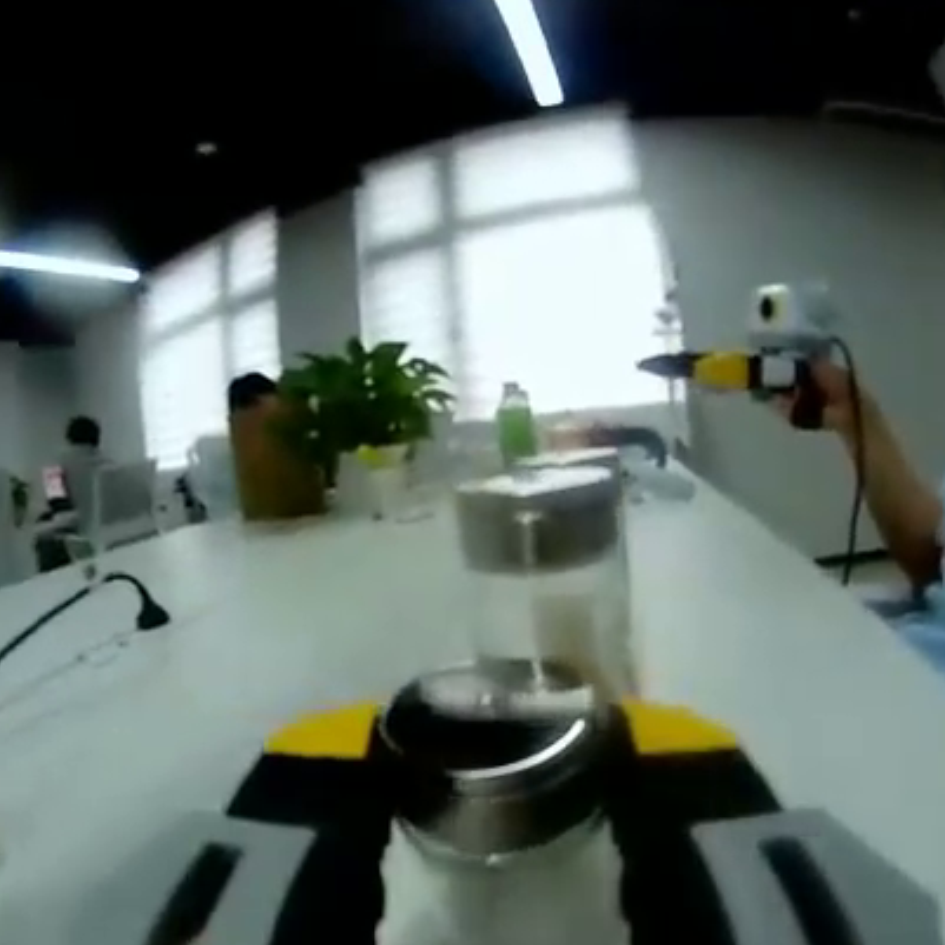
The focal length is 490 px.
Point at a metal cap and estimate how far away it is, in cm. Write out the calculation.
Position in the image: (529, 519)
Opposite edges: (457, 526), (617, 514)
Size in pixels = √((617 − 457)² + (526 − 514)²) = 160 px
Actual size ≈ 5.2 cm
Depth = focal length × actual size ÷ size in pixels = 490 × 5.2 ÷ 160 = 15.9 cm
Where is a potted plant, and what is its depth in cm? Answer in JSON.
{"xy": [366, 401], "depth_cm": 93.2}
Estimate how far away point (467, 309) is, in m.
2.571
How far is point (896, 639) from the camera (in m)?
0.209
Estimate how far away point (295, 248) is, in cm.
277.4
